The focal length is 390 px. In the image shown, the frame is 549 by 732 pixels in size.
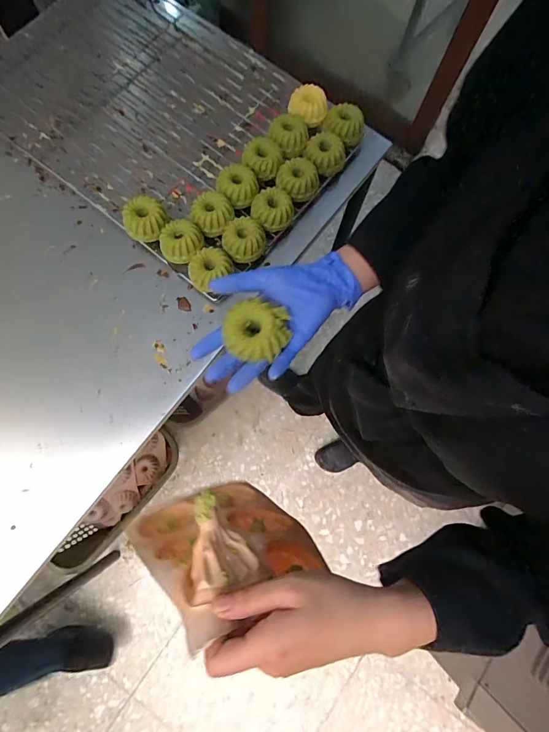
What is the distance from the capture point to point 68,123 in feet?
2.179

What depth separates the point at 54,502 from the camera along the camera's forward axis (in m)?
0.537

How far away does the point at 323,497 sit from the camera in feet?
4.098

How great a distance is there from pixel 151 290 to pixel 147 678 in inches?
45.31

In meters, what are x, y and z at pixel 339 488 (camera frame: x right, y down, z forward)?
(0.209, 0.395, 1.257)

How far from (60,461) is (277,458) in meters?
0.795

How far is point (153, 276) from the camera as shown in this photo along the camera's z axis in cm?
62.1

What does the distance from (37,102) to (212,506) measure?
2.398ft

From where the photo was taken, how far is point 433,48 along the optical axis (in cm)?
157.3

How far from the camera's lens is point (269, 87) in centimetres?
69.0

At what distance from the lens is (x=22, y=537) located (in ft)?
1.715

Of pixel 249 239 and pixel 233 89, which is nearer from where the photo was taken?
pixel 249 239

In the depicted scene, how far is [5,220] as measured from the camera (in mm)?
628

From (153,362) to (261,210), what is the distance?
287 millimetres

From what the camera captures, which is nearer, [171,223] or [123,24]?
[171,223]

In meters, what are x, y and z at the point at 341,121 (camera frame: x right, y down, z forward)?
(0.111, -0.403, 0.644)

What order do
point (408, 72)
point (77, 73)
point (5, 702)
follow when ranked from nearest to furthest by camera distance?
point (77, 73) → point (5, 702) → point (408, 72)

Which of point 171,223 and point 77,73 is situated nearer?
point 171,223

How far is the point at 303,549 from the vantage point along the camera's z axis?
39.5cm

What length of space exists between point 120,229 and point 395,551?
118.4 centimetres

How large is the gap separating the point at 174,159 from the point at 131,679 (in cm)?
135.9

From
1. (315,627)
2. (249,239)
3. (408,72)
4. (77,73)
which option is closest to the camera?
(315,627)

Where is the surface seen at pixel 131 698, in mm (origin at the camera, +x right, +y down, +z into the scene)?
(-407, 947, 1110)
